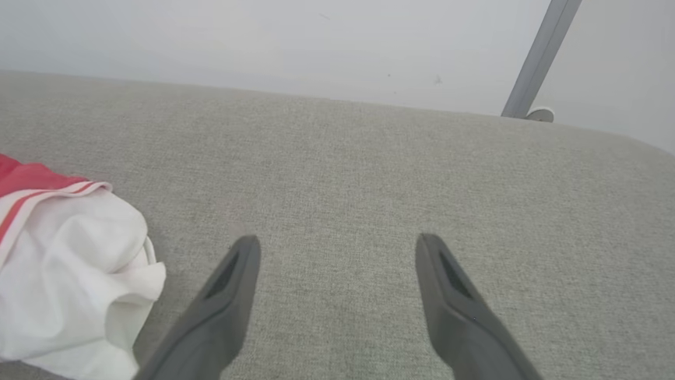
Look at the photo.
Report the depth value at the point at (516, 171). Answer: 30 centimeters
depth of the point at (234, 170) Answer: 26 centimeters
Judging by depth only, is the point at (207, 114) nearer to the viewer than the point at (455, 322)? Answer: no
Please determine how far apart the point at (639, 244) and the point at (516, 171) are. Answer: 9 centimeters
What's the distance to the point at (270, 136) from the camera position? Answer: 30 centimeters
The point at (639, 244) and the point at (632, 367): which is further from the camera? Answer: the point at (639, 244)
